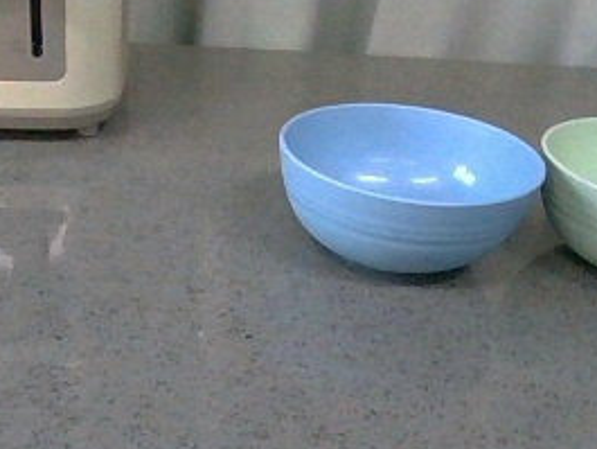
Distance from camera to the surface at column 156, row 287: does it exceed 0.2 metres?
Yep
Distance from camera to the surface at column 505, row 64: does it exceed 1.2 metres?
Nope
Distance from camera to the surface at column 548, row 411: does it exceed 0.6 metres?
Nope
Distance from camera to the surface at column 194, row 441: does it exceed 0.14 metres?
Yep
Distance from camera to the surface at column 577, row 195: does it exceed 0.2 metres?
Yep
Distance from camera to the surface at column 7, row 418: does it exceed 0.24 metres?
Yep
